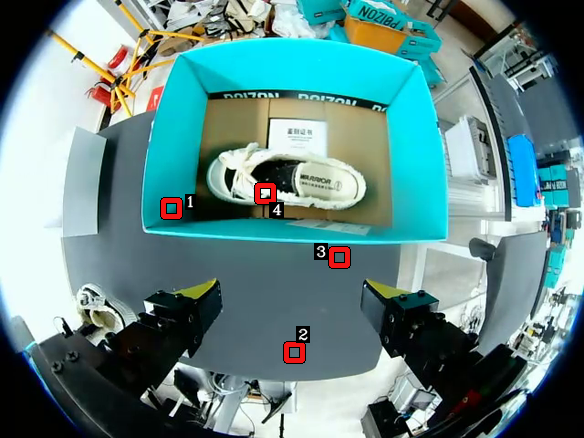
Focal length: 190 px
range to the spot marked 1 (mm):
256
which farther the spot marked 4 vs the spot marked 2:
spot marked 2
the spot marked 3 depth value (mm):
351
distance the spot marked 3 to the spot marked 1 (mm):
307
